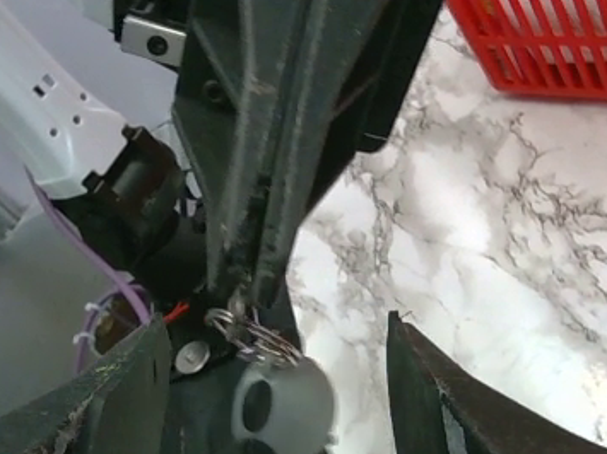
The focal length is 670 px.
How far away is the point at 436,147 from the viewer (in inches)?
21.54

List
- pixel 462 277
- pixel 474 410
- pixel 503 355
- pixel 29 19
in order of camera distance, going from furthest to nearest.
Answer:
pixel 29 19, pixel 462 277, pixel 503 355, pixel 474 410

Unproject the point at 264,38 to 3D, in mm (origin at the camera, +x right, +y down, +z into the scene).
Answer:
(-7, -36, 128)

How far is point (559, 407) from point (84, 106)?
13.65 inches

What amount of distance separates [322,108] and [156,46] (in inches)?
3.15

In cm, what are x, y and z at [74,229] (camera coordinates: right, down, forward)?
(-17.0, 0.2, 49.6)

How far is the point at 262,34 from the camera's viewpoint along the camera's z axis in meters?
0.13

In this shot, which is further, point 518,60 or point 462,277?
point 518,60

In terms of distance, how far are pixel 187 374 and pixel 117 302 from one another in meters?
0.14

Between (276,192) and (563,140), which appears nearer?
(276,192)

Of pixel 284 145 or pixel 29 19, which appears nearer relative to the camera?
pixel 284 145

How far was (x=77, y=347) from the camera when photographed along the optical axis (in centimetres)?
58.1

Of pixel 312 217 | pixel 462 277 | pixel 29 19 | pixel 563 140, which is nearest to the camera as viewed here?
pixel 462 277

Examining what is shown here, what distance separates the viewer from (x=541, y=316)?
0.40 meters

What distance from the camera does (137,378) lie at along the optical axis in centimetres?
12.0

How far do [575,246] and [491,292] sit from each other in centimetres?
6.0

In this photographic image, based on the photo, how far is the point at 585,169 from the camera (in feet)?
1.51

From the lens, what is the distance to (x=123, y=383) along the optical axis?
0.11 m

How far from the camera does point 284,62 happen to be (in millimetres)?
129

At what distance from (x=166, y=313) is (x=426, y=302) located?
220 mm

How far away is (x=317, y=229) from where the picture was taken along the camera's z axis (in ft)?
1.80

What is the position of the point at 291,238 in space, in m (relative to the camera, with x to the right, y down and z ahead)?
(-0.002, 0.002, 0.124)

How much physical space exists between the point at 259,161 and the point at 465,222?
1.233 ft
